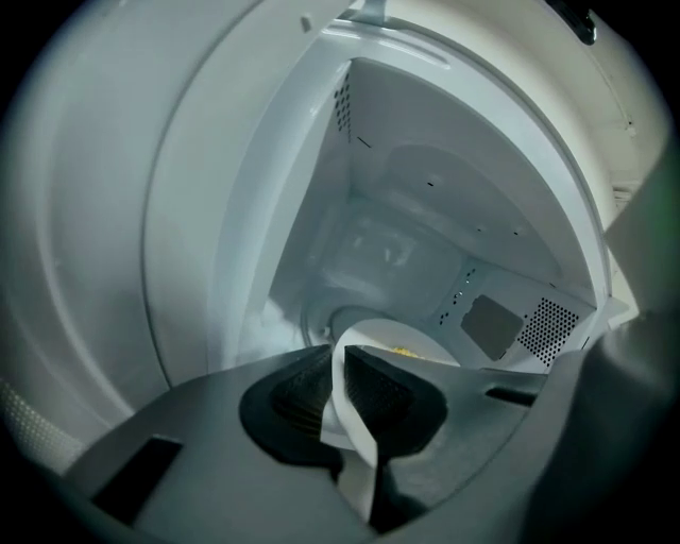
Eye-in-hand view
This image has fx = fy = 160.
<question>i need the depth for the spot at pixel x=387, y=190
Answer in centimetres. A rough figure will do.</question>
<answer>21 centimetres</answer>
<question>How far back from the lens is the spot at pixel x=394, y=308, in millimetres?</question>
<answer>324 millimetres</answer>
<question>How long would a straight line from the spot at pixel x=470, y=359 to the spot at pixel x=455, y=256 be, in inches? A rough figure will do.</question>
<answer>8 inches</answer>
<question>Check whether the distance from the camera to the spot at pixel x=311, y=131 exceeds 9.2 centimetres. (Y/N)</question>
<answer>N</answer>
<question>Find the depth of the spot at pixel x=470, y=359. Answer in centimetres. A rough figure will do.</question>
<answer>19 centimetres</answer>
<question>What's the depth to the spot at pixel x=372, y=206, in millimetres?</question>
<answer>283 millimetres</answer>
